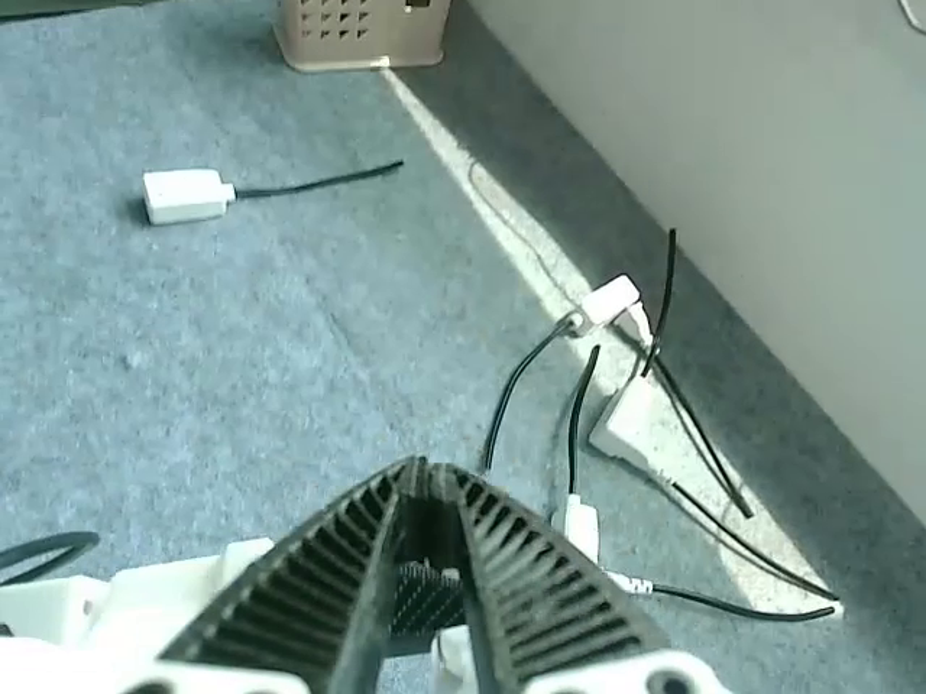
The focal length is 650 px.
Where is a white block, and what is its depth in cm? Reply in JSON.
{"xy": [625, 420], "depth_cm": 41.1}
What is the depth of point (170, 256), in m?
0.425
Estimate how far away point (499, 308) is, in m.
0.467
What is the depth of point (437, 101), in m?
0.566
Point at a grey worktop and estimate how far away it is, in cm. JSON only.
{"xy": [219, 362], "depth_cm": 39.6}
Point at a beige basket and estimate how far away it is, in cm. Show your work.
Position in the image: (360, 31)
Edge pixels: (275, 36), (442, 36)
Size in pixels = 442 - 275 = 167 px
True size ~ 13.9 cm
Distance = focal length * true size / size in pixels = 650 * 13.9 / 167 = 54.1 cm
